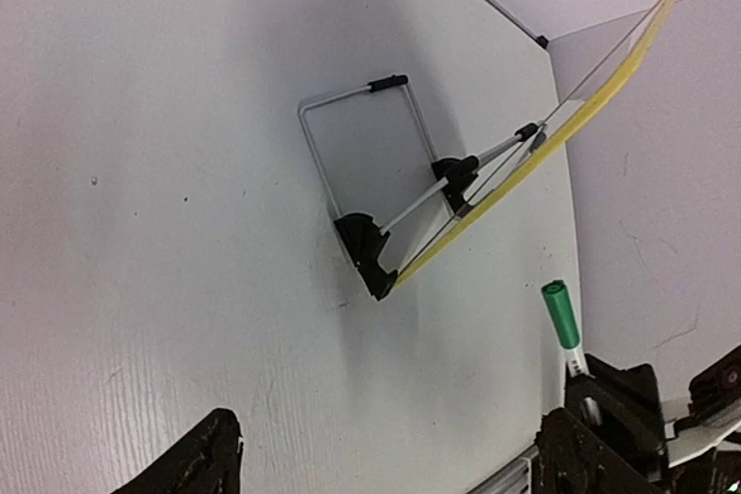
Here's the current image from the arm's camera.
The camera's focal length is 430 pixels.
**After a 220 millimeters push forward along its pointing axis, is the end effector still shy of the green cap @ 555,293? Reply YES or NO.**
NO

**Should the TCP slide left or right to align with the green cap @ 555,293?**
Right

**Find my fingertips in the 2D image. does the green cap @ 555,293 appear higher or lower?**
Higher

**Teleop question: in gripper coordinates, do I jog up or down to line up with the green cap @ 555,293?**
Down

